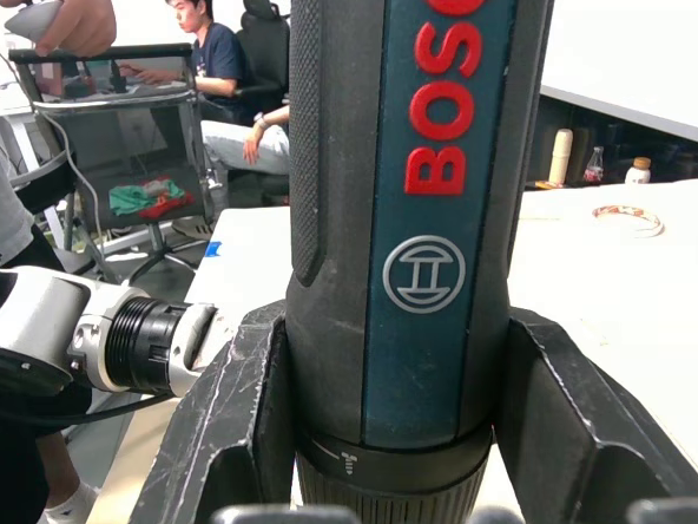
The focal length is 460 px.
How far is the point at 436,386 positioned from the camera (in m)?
0.070

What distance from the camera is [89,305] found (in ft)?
0.953

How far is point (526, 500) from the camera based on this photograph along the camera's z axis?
0.235 ft

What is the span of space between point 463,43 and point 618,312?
47.7 centimetres

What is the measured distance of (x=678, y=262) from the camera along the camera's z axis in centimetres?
53.5

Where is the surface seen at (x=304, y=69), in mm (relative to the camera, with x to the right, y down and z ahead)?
(-6, -26, 62)

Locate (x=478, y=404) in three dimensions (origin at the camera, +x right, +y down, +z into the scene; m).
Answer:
(0.022, 0.024, 0.076)

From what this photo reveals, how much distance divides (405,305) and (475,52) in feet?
0.112

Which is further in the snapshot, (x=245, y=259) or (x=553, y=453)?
(x=245, y=259)

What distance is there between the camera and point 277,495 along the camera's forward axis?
66 millimetres

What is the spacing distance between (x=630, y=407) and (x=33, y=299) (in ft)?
1.011

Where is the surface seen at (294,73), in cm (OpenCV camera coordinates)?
(-0.8, -2.6, 6.5)

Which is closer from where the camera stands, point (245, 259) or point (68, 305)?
point (68, 305)

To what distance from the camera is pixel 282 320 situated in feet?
0.264

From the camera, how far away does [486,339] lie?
0.235 ft

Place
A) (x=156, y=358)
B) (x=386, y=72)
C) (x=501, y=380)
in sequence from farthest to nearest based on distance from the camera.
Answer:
(x=156, y=358)
(x=501, y=380)
(x=386, y=72)

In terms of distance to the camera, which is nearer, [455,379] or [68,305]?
[455,379]

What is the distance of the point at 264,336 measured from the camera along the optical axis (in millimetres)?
75

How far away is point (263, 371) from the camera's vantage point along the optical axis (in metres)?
0.066

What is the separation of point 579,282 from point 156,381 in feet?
1.429

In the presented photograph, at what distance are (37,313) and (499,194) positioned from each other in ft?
0.956

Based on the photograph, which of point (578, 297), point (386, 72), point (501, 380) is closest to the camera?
point (386, 72)

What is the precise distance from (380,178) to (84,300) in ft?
0.953
